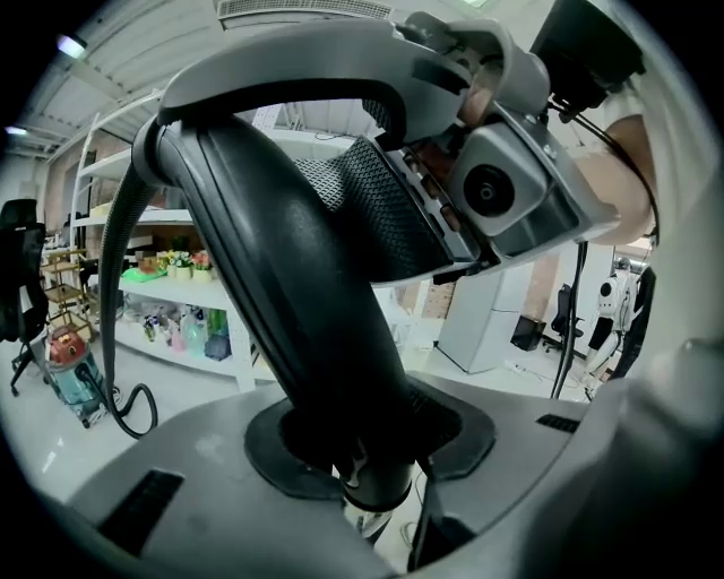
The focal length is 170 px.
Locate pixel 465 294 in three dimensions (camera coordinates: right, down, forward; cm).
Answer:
(100.4, 3.3, 157.9)

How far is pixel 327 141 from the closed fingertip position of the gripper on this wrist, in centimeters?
92.8

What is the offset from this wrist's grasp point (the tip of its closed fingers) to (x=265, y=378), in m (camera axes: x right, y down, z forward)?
(-0.611, 0.467, 0.750)

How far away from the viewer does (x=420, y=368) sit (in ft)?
3.816

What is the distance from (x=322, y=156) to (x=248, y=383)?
53.84 inches

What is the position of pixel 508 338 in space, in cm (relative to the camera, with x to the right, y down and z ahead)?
(149.1, 49.8, 144.4)

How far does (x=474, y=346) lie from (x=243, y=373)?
71.90 inches

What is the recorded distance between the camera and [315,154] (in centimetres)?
71.7

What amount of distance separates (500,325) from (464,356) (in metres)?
0.464

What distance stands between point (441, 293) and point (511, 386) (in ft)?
3.932

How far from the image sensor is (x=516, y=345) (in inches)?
84.87

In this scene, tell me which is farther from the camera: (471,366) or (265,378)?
(471,366)

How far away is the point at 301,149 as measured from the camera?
674 millimetres

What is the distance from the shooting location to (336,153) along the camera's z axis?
670 millimetres

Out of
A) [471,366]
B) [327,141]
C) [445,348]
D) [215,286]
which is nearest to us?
[327,141]

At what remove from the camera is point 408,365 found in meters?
1.114

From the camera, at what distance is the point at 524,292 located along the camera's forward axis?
1.351 metres

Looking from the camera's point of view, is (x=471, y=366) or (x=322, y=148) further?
(x=471, y=366)

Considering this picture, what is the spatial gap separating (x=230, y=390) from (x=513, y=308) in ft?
7.883

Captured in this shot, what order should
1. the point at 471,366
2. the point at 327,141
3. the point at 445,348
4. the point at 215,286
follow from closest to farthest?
the point at 327,141, the point at 215,286, the point at 471,366, the point at 445,348

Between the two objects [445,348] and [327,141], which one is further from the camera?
[445,348]

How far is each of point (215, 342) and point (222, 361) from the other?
0.432ft

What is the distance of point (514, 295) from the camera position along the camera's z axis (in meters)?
1.310

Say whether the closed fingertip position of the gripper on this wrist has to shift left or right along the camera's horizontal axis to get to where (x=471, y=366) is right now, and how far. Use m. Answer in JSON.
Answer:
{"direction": "right", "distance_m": 0.980}

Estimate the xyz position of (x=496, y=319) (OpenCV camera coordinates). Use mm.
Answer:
(1176, 256, 1313)

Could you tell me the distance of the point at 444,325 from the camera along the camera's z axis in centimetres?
179.1

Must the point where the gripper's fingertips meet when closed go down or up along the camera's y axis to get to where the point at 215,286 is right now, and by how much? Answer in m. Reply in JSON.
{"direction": "up", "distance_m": 0.082}
